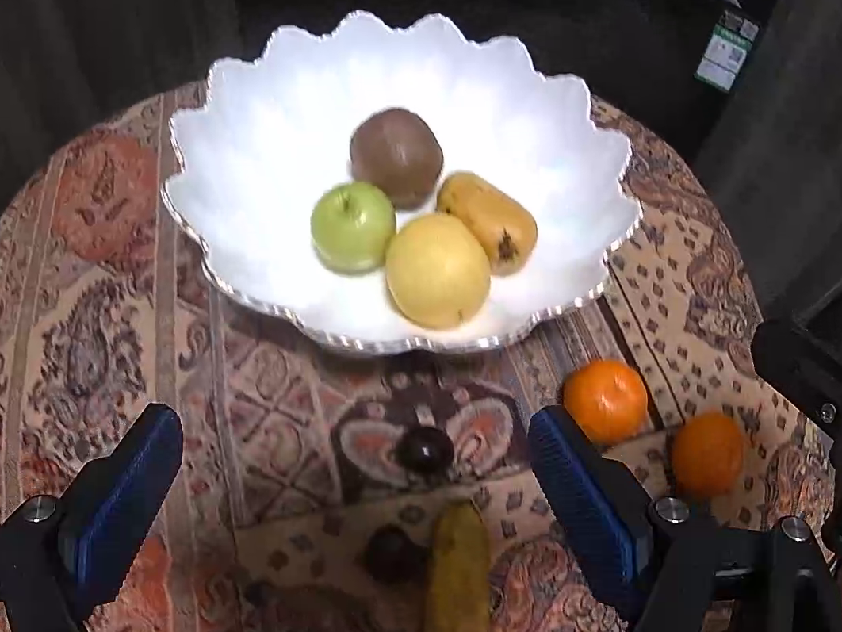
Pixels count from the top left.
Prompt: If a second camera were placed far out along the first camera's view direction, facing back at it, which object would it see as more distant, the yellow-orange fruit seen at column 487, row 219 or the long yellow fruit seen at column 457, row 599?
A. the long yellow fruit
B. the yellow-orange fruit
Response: A

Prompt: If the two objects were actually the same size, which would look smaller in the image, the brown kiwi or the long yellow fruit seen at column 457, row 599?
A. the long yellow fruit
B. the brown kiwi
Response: B

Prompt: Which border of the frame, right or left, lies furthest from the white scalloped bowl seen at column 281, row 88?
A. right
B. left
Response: A

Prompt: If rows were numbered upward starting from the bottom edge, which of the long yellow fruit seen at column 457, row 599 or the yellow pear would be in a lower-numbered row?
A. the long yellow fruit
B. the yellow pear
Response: A

